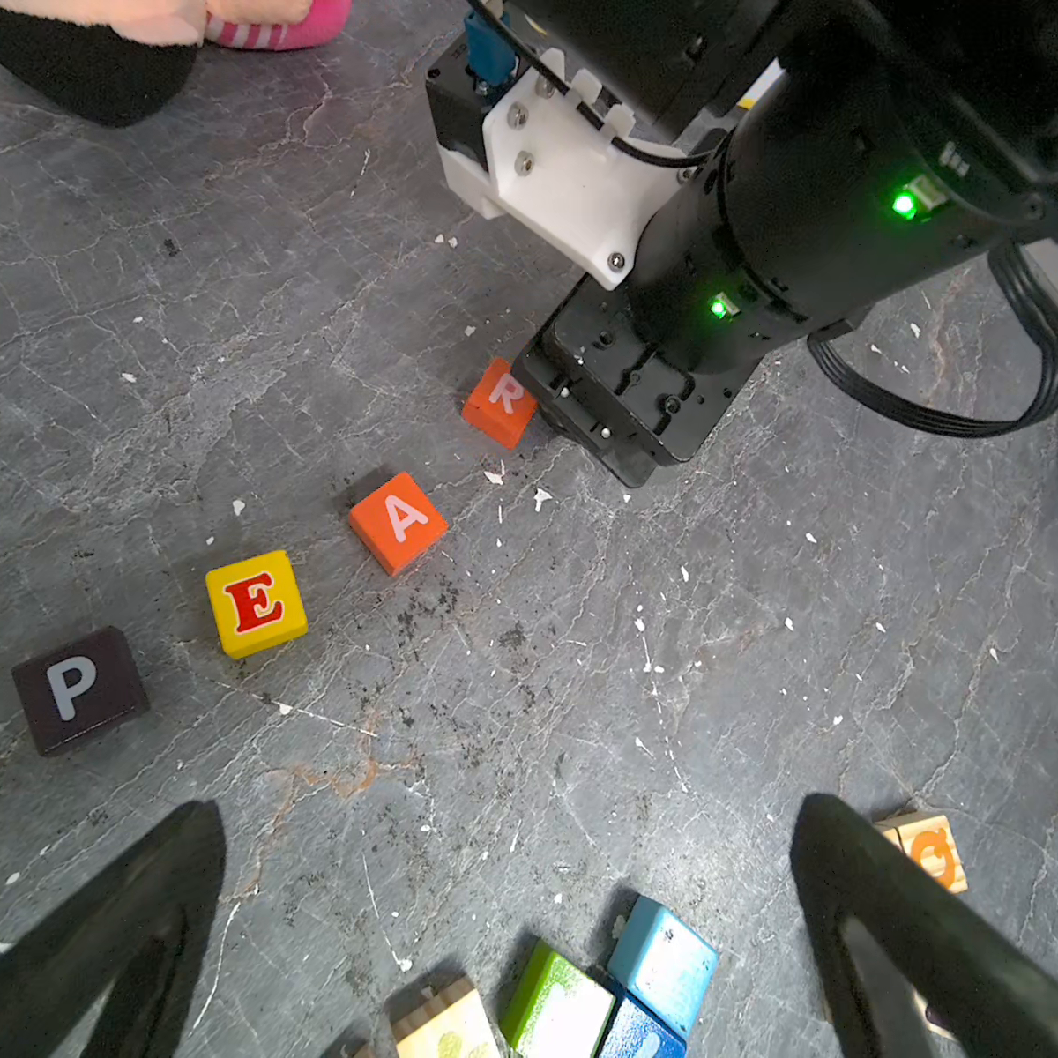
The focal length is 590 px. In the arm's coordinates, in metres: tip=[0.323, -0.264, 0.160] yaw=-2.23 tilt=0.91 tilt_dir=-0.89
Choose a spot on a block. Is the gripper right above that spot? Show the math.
Block: at (398, 523)
Going straight down, the gripper lands at: (403, 804)
Gap right in the picture ≈ -0.011 m
Gap up in the picture ≈ 0.099 m
Picture right, in the arm's axes = (cos(yaw), sin(yaw)) = (cos(-2.23), sin(-2.23)) = (-0.612, -0.790)
Picture up, in the arm's axes = (-sin(yaw), cos(yaw)) = (0.790, -0.612)
Move = gap right × picture right + gap up × picture up = -0.011 × (-0.612, -0.790) + 0.099 × (0.790, -0.612) = (0.085, -0.052) m
Target = tip + move = (0.323, -0.264) + (0.085, -0.052) = (0.408, -0.316) m
Distance to move = √(0.085² + (-0.052)²) = 0.100 m
Lined up (within 0.02 m)? 0.100 ≥ 0.02, so no
